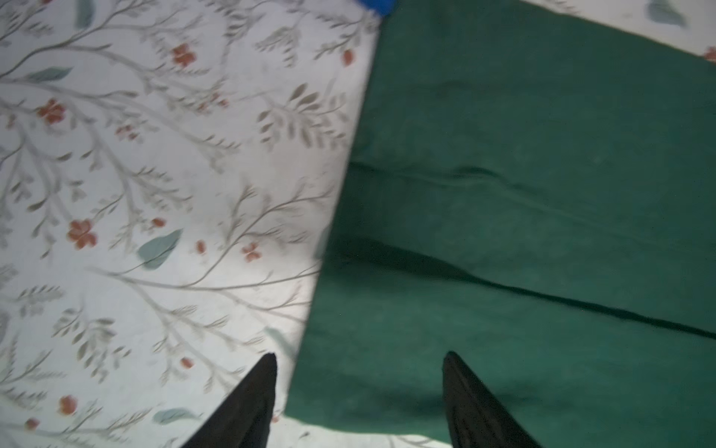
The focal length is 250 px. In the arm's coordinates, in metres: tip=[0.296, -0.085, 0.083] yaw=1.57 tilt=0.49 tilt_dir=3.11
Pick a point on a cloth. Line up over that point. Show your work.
Cloth: at (533, 157)
Where the gripper would land: (353, 312)
Offset right in the image ~ 0.114 m
Offset up in the image ~ 0.092 m
Image right, in the arm's axes = (cos(yaw), sin(yaw)) = (cos(1.57), sin(1.57)) = (0.001, 1.000)
Image up, in the arm's axes = (-sin(yaw), cos(yaw)) = (-1.000, 0.001)
Move = offset right * image right + offset up * image up = 0.114 * (0.001, 1.000) + 0.092 * (-1.000, 0.001) = (-0.092, 0.114) m
New position = tip + move = (0.296, -0.085) + (-0.092, 0.114) = (0.204, 0.029) m
Length of the move = sqrt((-0.092)**2 + 0.114**2) = 0.146 m
Already lined up (within 0.02 m)? 0.146 >= 0.02, so no
